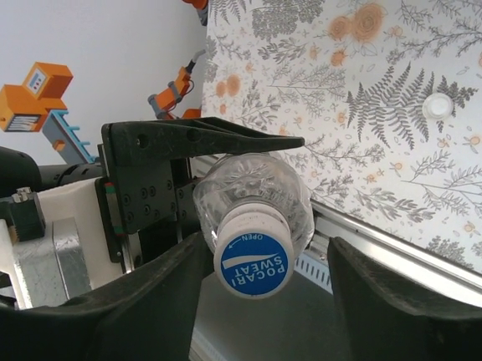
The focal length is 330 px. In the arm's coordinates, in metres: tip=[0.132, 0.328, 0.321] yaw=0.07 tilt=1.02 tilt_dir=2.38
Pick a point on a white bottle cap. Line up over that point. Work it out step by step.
White bottle cap: at (253, 255)
Spot straight below the gripper: (302, 231)
Offset right in the image ≈ 0.021 m (as if seen from straight overhead; perspective puts the point's pixel left of the landing spot)
Offset up in the image ≈ 0.006 m (as if seen from straight overhead; perspective puts the point's pixel below the landing spot)
Image right, in the arm's axes = (cos(yaw), sin(yaw)) = (cos(0.07), sin(0.07)) = (0.998, 0.070)
Image up, in the arm's axes = (-sin(yaw), cos(yaw)) = (-0.070, 0.998)
Move = offset right × image right + offset up × image up = 0.021 × (0.998, 0.070) + 0.006 × (-0.070, 0.998) = (0.021, 0.007) m
New position = tip + move = (0.132, 0.328) + (0.021, 0.007) = (0.153, 0.335) m
Distance to move = √(0.021² + 0.007²) = 0.022 m
Lined up before moving (within 0.02 m)? 0.022 ≥ 0.02, so no
